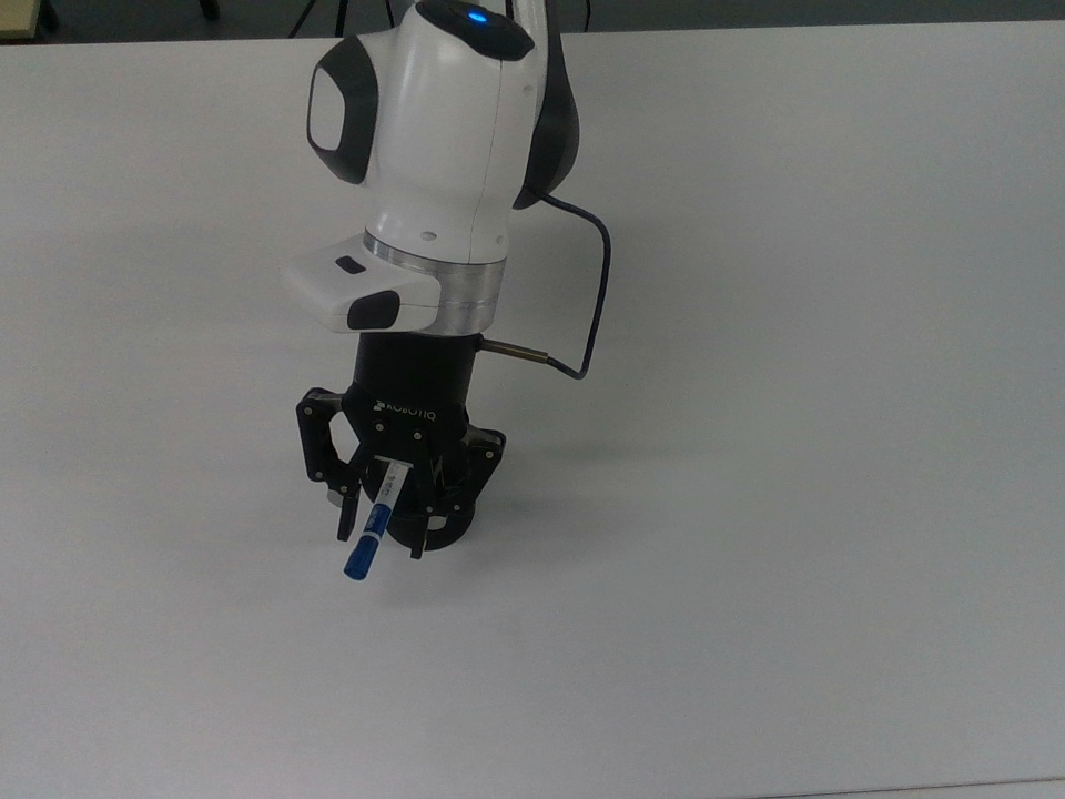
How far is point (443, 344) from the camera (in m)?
0.603
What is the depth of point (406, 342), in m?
0.595
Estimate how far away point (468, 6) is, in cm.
55.7
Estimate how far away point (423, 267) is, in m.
0.567
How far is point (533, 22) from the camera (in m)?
0.665
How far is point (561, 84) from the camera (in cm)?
66.5
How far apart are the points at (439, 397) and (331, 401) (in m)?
0.083
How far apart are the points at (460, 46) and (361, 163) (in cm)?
10.4
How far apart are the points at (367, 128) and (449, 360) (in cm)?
14.5
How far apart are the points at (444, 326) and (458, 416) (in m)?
0.079
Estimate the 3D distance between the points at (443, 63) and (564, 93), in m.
0.153
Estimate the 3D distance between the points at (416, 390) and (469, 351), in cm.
4.1
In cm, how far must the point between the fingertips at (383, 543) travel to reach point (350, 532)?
2.4
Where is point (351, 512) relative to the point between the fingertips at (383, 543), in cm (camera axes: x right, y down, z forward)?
-1.9, -2.4, -1.9
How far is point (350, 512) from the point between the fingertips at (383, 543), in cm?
3.7
